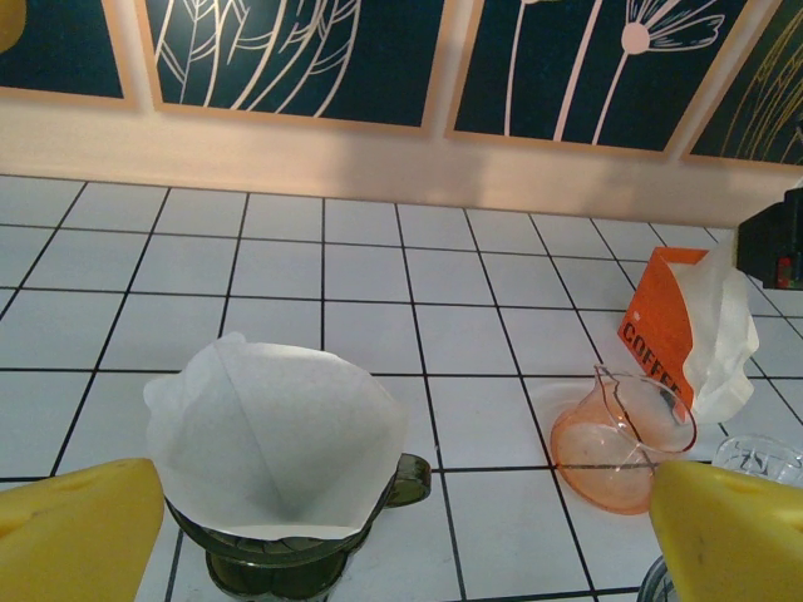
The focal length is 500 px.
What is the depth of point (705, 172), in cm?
72.5
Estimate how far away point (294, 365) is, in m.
0.237
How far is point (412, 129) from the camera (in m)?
0.629
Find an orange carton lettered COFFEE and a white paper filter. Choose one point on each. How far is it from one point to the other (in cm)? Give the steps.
Orange carton lettered COFFEE: at (656, 329), depth: about 50.0 cm
White paper filter: at (277, 439), depth: about 25.6 cm
Gap in the image plane: about 32.7 cm
Depth gap = 50.0 - 25.6 = 24.4 cm
Straight-line distance = sqrt(gap in the image plane^2 + depth gap^2) = sqrt(32.7^2 + 24.4^2) = 40.8 cm
